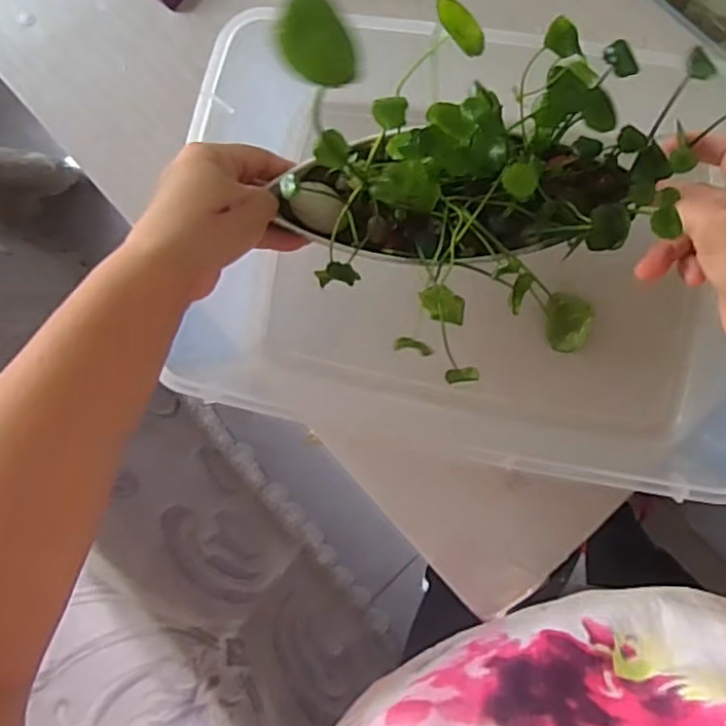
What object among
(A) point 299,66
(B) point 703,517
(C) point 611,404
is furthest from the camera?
(B) point 703,517

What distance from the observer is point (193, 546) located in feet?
3.288

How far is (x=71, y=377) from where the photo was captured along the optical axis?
0.983 ft

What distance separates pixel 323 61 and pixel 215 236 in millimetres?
133

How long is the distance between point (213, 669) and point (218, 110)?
2.362ft

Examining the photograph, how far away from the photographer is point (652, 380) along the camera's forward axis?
466 millimetres

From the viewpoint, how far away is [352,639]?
1199 millimetres

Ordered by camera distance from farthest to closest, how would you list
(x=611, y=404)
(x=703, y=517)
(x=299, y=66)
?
(x=703, y=517) → (x=611, y=404) → (x=299, y=66)

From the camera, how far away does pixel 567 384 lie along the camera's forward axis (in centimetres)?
48.5

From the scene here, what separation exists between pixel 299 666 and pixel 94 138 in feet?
2.506

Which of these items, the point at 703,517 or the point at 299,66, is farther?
the point at 703,517

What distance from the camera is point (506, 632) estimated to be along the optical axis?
33.0 cm

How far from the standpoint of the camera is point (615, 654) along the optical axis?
0.308 meters

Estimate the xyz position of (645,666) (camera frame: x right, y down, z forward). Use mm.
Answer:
(127, 130, 302)

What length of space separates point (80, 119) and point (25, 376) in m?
0.343

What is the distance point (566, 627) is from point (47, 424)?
24.9cm

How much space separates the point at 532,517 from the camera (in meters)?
0.496

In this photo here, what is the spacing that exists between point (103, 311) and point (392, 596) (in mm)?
1151

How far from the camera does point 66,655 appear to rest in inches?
33.80

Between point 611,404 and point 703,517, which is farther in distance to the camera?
point 703,517

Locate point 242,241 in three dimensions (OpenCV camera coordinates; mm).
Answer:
(-64, -70, 350)

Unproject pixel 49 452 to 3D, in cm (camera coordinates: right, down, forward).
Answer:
(-12.9, 3.3, 29.5)
